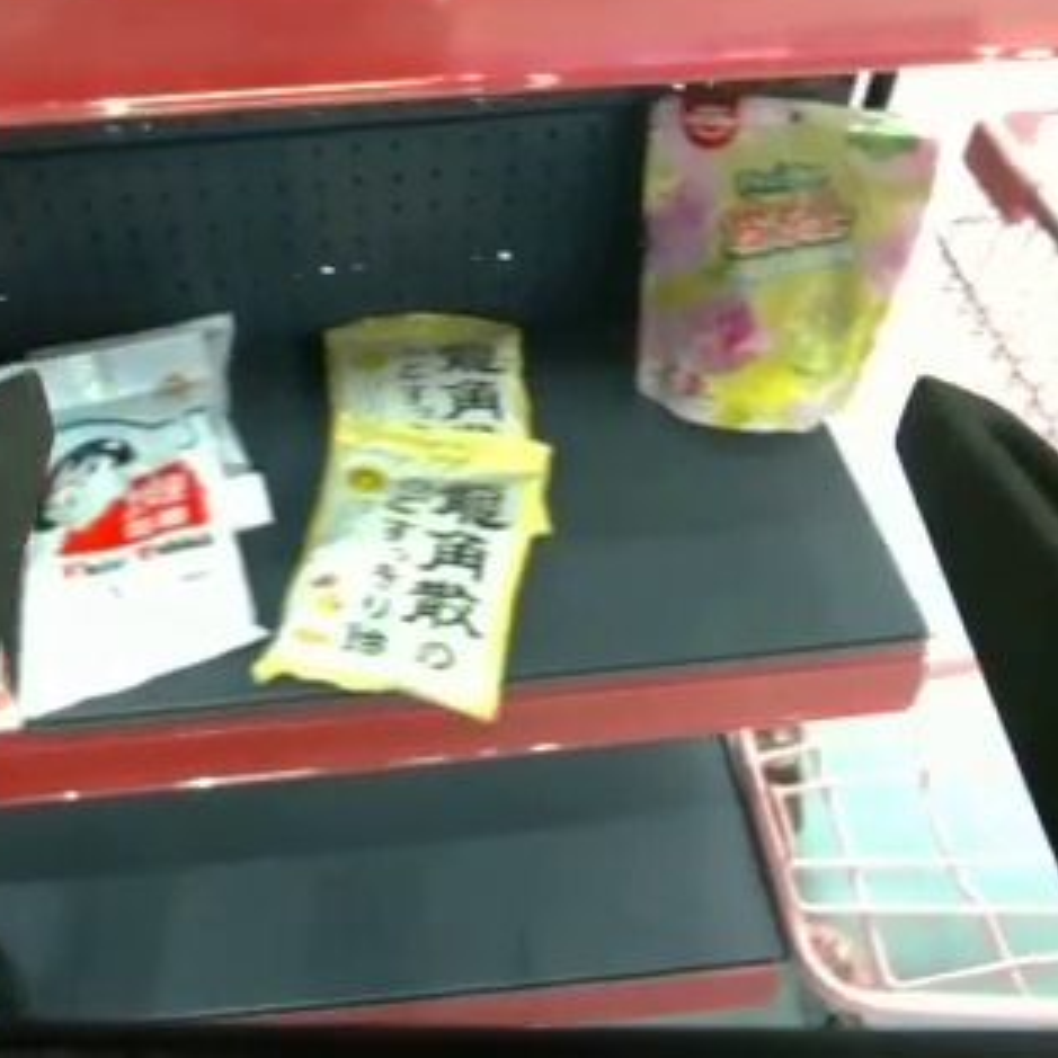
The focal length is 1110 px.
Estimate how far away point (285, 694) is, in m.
0.60
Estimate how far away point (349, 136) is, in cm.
68.4
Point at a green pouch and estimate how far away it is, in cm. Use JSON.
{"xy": [779, 248], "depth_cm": 66.9}
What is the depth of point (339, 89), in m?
0.31
